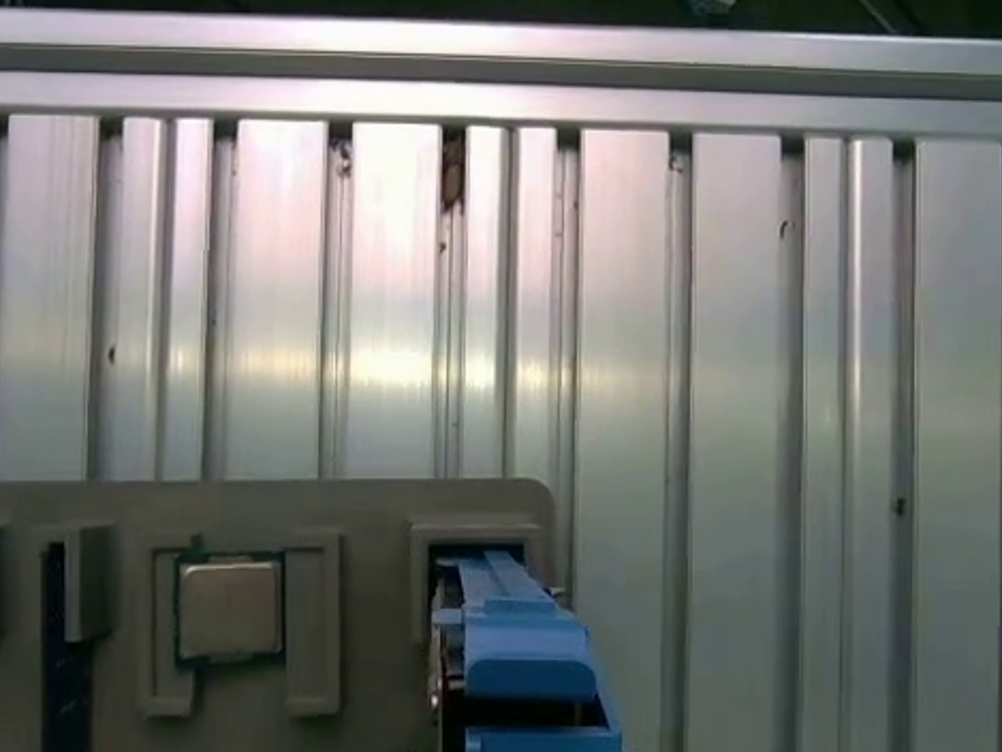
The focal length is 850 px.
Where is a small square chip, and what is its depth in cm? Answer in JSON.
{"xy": [231, 612], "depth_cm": 27.3}
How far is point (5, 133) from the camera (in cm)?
29.9
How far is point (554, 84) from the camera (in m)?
0.300
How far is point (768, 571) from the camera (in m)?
0.295
